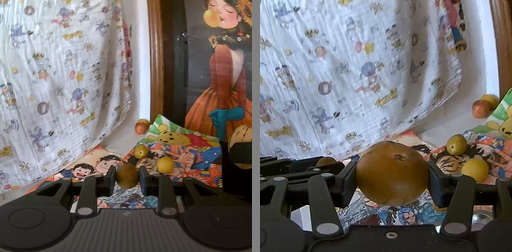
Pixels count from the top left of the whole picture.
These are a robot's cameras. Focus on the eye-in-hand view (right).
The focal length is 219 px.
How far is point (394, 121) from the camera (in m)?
0.641
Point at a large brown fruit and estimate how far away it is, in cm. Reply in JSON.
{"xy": [391, 172], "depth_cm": 11.7}
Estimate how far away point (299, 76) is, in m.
0.504
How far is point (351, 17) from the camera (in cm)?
51.3
